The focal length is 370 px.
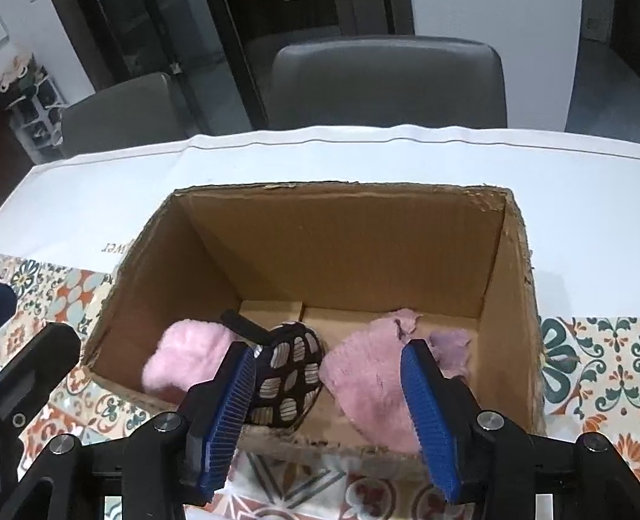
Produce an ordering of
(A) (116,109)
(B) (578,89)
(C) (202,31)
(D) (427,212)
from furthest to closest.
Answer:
(B) (578,89)
(C) (202,31)
(A) (116,109)
(D) (427,212)

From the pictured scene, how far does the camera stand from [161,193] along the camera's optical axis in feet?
1.75

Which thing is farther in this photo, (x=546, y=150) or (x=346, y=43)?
(x=346, y=43)

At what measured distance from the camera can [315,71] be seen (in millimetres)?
529

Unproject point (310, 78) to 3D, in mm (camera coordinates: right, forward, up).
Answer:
(-16, 536, 282)

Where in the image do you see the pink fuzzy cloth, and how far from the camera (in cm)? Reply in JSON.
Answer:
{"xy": [369, 380], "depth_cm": 25.4}

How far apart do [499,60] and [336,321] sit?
0.42 m

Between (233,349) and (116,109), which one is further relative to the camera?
(116,109)

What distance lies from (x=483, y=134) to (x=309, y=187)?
0.35 m

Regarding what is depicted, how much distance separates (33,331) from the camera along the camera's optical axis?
41.2 centimetres

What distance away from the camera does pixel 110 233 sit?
1.644 ft

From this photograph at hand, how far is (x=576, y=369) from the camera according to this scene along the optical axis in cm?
25.1

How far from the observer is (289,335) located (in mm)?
254

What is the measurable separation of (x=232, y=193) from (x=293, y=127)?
382 mm

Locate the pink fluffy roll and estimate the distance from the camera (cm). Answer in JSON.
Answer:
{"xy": [184, 358], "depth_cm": 20.6}

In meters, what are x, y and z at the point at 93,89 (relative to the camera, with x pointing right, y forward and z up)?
(-1.180, 1.529, 0.872)

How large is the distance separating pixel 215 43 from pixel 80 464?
1.72 metres

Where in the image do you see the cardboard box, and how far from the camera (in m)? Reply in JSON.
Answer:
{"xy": [515, 295], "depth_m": 0.172}

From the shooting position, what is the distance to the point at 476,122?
18.74 inches

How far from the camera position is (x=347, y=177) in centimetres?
45.9
